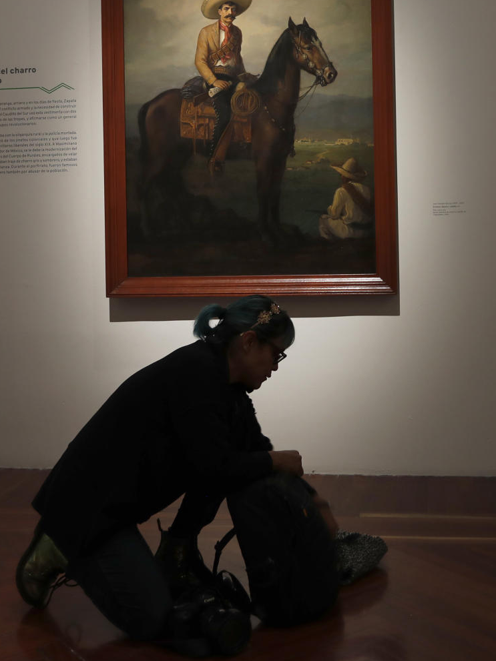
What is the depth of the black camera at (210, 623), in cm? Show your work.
Edges: (169, 623), (251, 623)
Real span ≈ 30.5 cm
Span in the image = 251 - 169 = 82 px
Focal length ≈ 840 px
Distance = focal length × real span / span in the image = 840 × 30.5 / 82 = 312.4 cm
